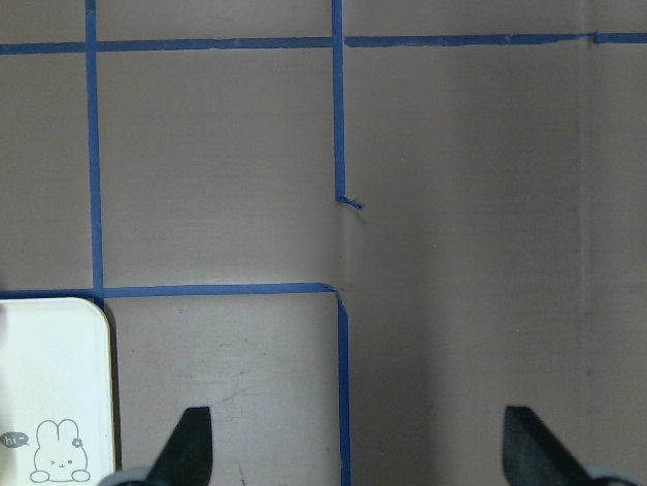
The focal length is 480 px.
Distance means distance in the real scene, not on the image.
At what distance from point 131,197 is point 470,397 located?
1.280ft

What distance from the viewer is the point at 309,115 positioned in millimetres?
468

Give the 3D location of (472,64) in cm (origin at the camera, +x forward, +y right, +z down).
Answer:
(46.8, 14.7, -17.6)

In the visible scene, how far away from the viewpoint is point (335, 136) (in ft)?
1.538

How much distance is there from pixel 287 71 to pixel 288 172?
0.099 m

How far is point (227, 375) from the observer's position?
473 mm

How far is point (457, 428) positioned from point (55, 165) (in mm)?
476

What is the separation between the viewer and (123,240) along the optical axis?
0.470m

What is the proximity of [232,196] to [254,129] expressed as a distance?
0.069 metres

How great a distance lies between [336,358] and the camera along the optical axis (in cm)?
47.4

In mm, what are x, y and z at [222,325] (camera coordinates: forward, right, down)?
(472, -100, 82)

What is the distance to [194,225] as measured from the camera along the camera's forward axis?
47.0 centimetres

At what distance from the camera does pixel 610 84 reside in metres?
0.470

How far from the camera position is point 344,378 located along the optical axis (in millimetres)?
474

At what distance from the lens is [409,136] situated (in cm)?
46.9

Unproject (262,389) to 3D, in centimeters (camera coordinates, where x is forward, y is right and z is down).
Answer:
(47.4, -6.1, 14.5)

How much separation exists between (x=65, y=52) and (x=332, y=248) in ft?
1.061

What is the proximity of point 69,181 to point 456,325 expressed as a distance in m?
0.408
